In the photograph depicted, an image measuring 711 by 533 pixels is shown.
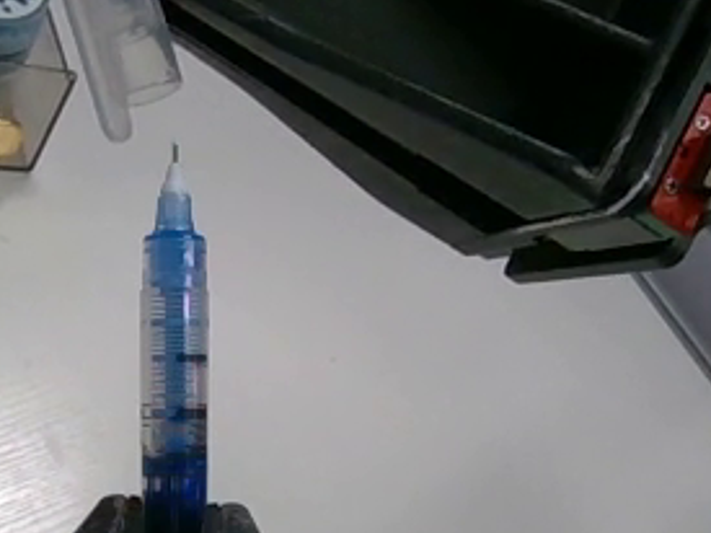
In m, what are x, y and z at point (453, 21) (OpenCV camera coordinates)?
(0.014, -0.036, 0.161)

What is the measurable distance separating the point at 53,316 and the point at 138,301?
0.151ft

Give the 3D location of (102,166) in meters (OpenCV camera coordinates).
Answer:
(-0.129, -0.051, 0.515)

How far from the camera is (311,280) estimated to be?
0.552 m

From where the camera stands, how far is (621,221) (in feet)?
0.503

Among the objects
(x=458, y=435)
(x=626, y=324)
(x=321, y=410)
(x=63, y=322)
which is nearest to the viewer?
(x=63, y=322)

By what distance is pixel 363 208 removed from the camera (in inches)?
24.12

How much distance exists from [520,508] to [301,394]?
13.6 centimetres

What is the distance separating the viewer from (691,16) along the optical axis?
157mm

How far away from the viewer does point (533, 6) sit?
0.519 ft

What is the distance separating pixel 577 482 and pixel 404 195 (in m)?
0.433

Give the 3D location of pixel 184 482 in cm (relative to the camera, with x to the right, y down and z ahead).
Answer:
(-2.4, 3.0, 13.7)

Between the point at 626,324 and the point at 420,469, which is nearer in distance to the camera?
the point at 420,469

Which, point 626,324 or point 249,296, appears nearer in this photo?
point 249,296

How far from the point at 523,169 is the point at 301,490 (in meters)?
0.335

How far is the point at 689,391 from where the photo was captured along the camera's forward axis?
2.255 feet

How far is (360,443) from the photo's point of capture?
501mm

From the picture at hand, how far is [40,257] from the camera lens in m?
0.459

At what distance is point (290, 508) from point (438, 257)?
219mm

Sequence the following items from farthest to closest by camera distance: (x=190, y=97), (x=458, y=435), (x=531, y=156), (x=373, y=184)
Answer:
(x=190, y=97), (x=458, y=435), (x=373, y=184), (x=531, y=156)

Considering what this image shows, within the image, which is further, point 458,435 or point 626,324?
point 626,324

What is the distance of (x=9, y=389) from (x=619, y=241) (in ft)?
1.026

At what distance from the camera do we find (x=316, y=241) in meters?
0.572
